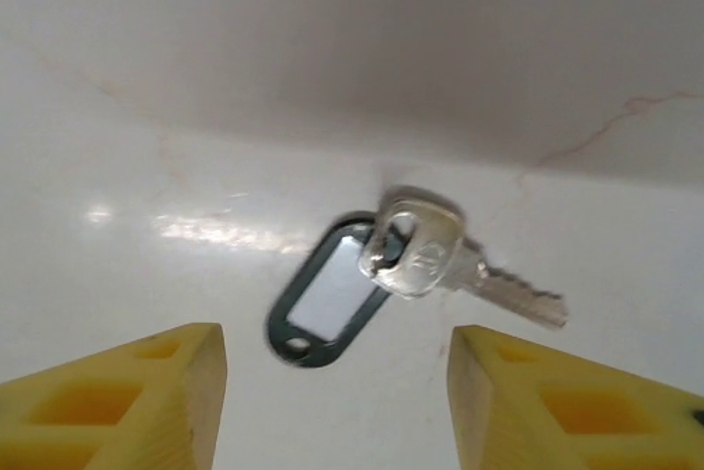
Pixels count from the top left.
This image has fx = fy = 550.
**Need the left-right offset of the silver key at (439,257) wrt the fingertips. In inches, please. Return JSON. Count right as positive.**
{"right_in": 1.0}

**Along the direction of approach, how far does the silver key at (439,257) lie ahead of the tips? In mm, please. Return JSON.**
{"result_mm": 41}

